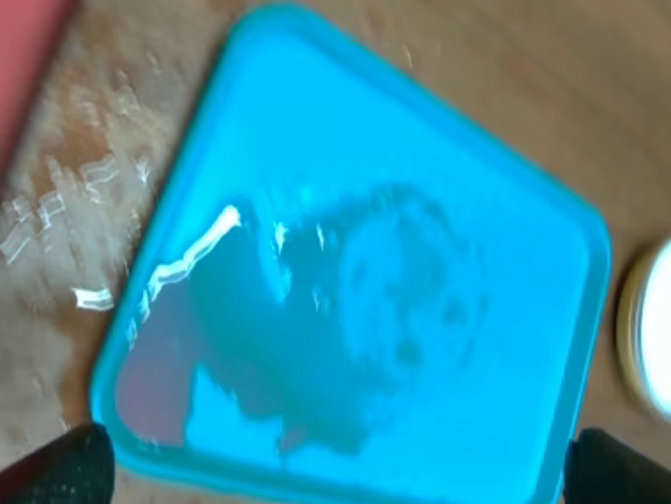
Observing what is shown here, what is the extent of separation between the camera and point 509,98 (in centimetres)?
49.6

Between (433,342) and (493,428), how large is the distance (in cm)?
10.2

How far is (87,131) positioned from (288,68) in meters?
0.136

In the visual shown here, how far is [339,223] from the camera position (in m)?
0.404

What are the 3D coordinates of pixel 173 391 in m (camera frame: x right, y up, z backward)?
(-0.096, -0.083, -0.344)

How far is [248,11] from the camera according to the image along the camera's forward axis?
371 millimetres

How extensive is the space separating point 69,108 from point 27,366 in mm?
142

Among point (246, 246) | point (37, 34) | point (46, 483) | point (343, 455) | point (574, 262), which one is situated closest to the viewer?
point (46, 483)

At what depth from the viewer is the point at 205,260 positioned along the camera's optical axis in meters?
0.355

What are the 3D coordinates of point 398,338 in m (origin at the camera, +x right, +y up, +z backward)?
(0.047, -0.065, -0.430)

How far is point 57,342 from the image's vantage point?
1.030 feet

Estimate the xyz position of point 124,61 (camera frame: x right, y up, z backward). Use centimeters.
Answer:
(-12.2, 11.0, -33.2)

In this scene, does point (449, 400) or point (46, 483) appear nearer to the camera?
point (46, 483)

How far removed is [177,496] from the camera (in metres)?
0.348

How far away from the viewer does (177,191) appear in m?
0.343

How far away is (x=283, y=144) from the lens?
1.252 feet

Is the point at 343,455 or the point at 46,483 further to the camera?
the point at 343,455

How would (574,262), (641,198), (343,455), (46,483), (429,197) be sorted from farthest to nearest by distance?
(641,198) > (574,262) > (429,197) > (343,455) > (46,483)

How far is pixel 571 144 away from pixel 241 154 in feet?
1.097

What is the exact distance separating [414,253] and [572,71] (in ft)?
0.856

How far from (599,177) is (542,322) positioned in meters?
0.163

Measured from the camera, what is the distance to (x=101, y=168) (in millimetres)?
326

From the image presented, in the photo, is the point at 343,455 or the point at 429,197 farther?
the point at 429,197
